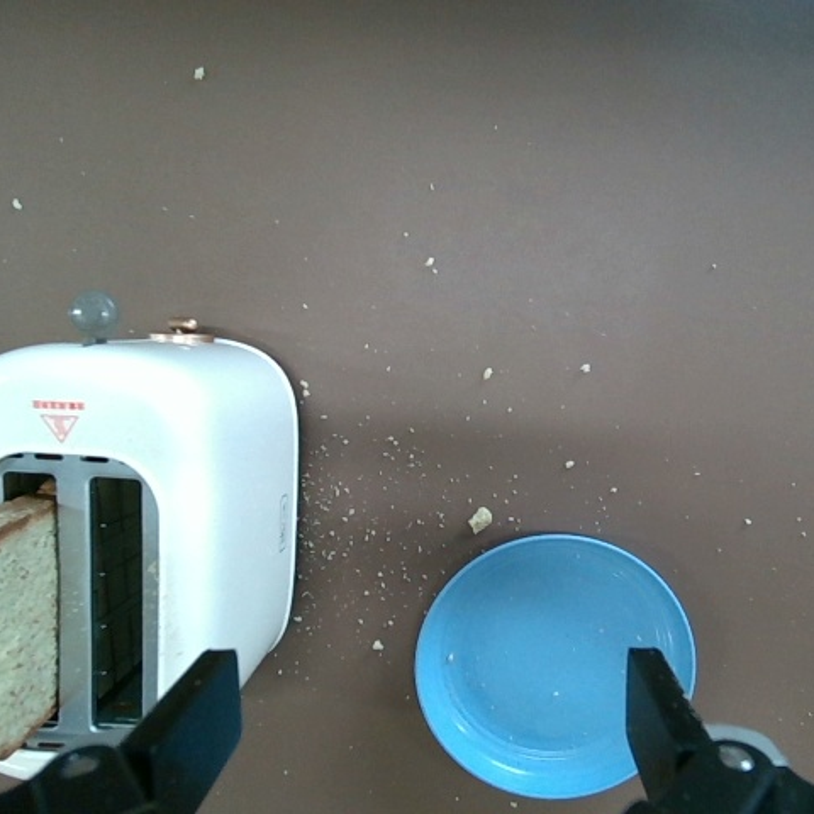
**Which vertical direction in the frame gets the toaster over to the blue plate near x=526, y=640?**
down

**Judging by depth from the camera, is the blue plate near x=526, y=640 farther or closer than the toaster?**
farther

**So in this frame, is the gripper off to the right or the left of the blue plate near x=526, y=640?**
left

